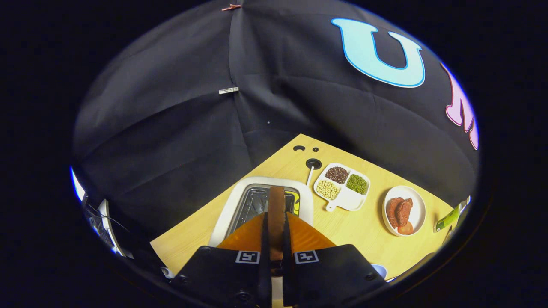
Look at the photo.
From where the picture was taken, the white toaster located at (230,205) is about 17.1 centimeters away.
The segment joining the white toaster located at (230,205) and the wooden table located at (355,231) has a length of 29.7 centimeters.
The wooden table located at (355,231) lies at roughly 26.0 centimeters from the camera.
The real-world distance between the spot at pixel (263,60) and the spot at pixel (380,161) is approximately 73.5 centimeters.
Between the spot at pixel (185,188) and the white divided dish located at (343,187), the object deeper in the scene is the spot at pixel (185,188).
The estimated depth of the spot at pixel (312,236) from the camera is 9.2 centimeters.
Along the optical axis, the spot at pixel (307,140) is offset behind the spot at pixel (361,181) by 20.5 centimeters.
